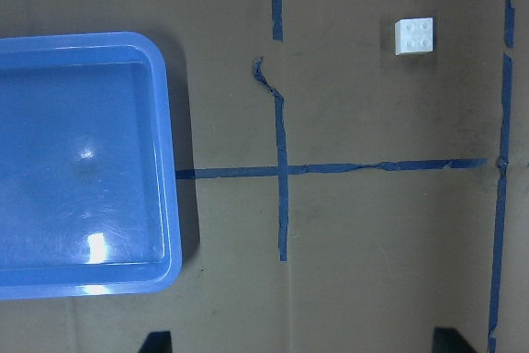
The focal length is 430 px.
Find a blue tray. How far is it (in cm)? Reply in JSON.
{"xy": [75, 216], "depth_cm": 47.0}
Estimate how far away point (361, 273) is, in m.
0.480
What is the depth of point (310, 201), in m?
0.465
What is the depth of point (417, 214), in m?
0.468
